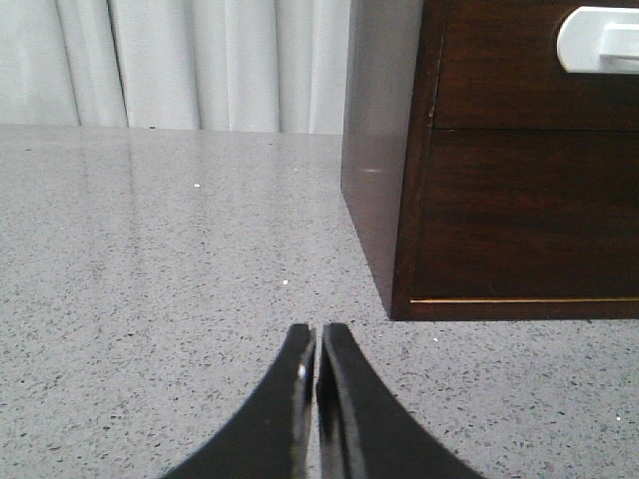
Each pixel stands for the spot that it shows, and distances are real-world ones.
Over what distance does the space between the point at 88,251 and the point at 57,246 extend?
2.7 centimetres

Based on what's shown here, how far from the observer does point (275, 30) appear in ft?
2.329

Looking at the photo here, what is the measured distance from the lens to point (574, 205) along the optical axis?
0.270 m

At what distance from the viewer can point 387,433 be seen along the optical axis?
0.071 m

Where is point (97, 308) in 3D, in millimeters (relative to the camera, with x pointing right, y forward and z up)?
(-132, 294, -53)

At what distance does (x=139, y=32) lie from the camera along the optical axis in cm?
68.3

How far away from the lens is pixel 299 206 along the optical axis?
46.5 centimetres

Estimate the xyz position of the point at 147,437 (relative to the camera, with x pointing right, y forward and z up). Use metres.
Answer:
(-0.072, 0.207, -0.091)

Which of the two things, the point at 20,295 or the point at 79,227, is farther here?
the point at 79,227

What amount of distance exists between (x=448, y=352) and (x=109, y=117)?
0.646m

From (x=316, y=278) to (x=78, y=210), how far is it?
0.239 m

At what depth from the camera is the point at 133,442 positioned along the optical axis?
204 millimetres

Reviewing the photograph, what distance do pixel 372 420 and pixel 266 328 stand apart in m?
0.212

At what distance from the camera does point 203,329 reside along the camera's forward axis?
277 millimetres

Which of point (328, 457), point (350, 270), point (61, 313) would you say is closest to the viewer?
point (328, 457)

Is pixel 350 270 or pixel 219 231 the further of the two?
pixel 219 231

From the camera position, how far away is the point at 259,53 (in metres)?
0.706

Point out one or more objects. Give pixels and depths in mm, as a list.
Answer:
- white handle [599, 40]: 233 mm
